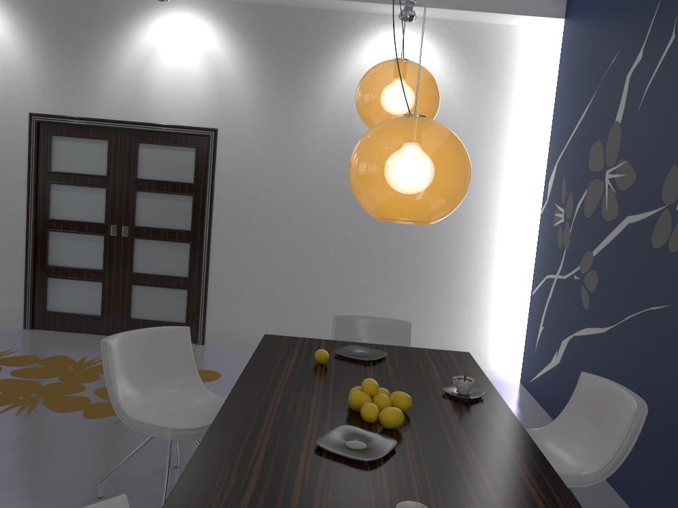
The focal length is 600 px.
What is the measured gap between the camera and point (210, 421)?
282 centimetres

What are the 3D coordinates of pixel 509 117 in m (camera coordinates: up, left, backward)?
(1.25, -1.56, -5.53)

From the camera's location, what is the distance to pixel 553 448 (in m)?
2.88

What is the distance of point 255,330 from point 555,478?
4201mm

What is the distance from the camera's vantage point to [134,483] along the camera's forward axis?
10.3 ft

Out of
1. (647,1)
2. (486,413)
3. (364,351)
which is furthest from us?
(647,1)

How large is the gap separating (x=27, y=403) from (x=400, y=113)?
324cm

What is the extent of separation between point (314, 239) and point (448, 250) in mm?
1264

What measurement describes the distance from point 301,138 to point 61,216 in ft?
7.90

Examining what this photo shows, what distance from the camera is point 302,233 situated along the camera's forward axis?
568 cm

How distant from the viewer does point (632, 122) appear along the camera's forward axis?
371cm

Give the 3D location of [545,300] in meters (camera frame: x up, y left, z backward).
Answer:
(-0.39, -1.71, -5.00)

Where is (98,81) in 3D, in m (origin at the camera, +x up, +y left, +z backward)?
(1.59, 2.21, -5.56)

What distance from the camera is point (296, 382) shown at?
8.35ft

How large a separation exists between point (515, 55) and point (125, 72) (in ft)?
11.7

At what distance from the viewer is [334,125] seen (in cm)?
557

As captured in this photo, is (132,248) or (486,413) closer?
(486,413)

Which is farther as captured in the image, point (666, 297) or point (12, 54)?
point (12, 54)

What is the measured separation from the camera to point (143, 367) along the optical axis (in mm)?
3058

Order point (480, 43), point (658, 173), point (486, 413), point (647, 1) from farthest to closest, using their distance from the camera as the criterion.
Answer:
point (480, 43)
point (647, 1)
point (658, 173)
point (486, 413)

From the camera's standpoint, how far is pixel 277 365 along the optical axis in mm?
2750

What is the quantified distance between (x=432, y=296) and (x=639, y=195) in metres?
2.47

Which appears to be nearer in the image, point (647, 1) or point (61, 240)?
point (647, 1)
